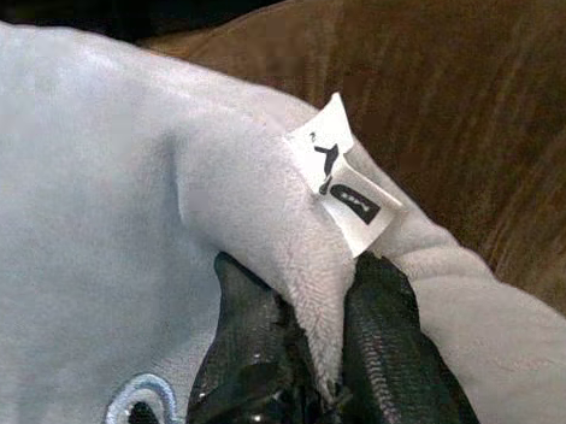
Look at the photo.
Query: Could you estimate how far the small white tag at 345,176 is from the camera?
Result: 0.083 m
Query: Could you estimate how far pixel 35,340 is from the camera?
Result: 0.115 m
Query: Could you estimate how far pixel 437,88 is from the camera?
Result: 0.622 m
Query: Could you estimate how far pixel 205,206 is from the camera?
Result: 0.091 m
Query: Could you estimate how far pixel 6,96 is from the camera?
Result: 0.162 m
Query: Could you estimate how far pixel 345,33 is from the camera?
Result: 0.738 m
